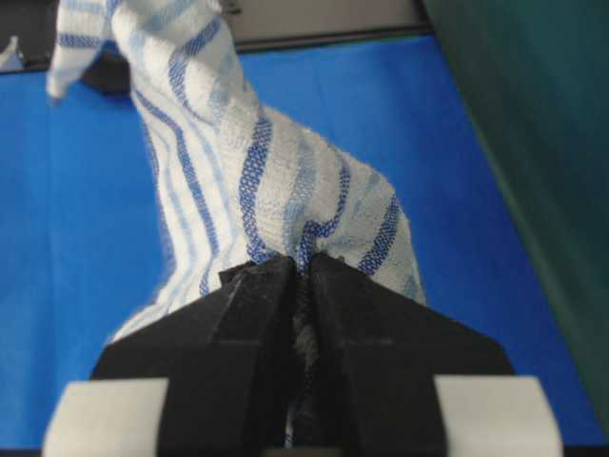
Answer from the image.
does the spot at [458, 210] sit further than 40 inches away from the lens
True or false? false
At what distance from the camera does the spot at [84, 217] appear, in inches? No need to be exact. ~16 inches
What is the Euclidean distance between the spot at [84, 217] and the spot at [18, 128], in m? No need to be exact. ~0.09 meters
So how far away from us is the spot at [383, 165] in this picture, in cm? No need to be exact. ~44 centimeters
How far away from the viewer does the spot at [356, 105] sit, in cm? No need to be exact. ~46 centimeters
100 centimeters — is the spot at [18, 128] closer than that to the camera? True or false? true
